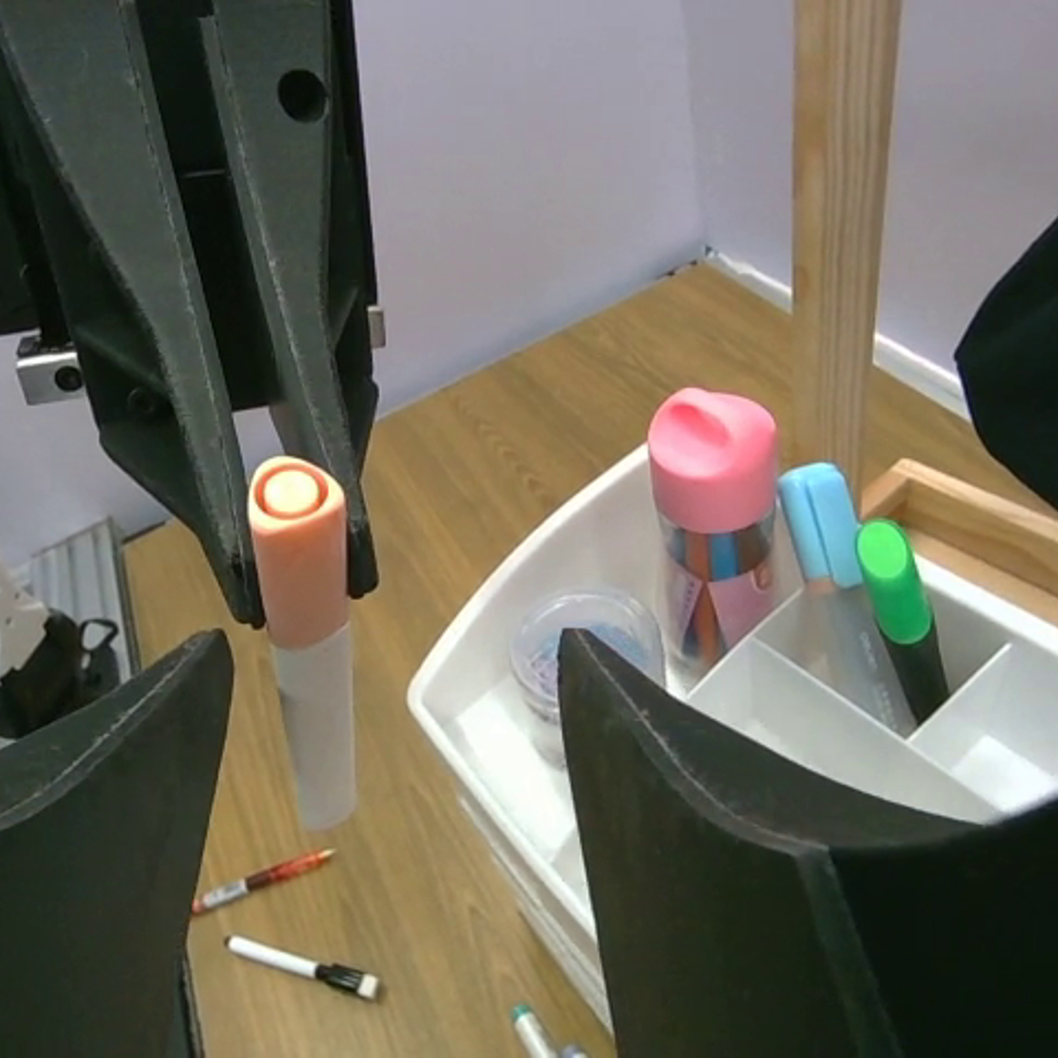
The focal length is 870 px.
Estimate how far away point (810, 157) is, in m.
0.372
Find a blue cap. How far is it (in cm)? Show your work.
Location: (814, 497)
Endpoints: (806, 465), (841, 588)
Size in the image = sqrt((841 - 806)^2 + (588 - 465)^2) = 128 px
Physical size ≈ 4.5 cm
Depth = focal length * physical size / size in the image = 870 * 4.5 / 128 = 30.6 cm
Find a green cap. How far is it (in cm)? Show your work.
Location: (884, 549)
Endpoints: (873, 520), (912, 642)
Size in the image = sqrt((912 - 873)^2 + (642 - 520)^2) = 128 px
Physical size ≈ 4.1 cm
Depth = focal length * physical size / size in the image = 870 * 4.1 / 128 = 27.9 cm
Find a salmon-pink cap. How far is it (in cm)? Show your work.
Location: (713, 441)
Endpoints: (713, 393), (713, 532)
Size in the image = 532 - 393 = 139 px
Physical size ≈ 4.8 cm
Depth = focal length * physical size / size in the image = 870 * 4.8 / 139 = 30.0 cm
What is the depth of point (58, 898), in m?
0.079
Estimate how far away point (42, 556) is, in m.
0.935
